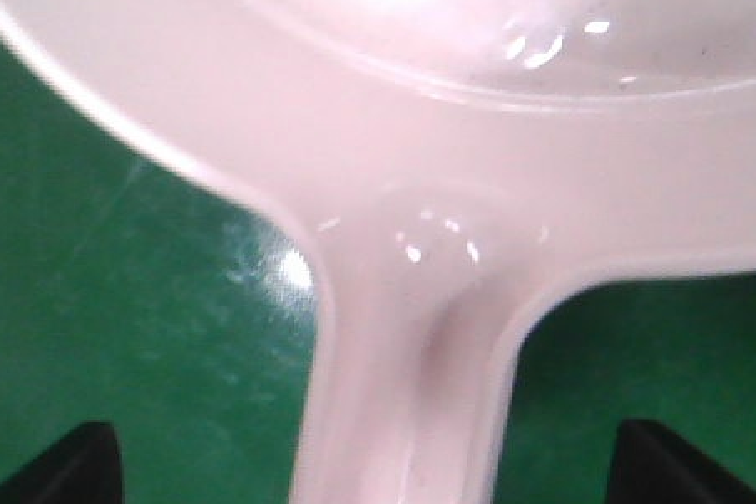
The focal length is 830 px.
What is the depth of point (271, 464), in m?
0.221
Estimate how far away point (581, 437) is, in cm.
19.4
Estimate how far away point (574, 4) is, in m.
0.161
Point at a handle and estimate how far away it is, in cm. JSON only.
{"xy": [418, 344], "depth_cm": 11.8}
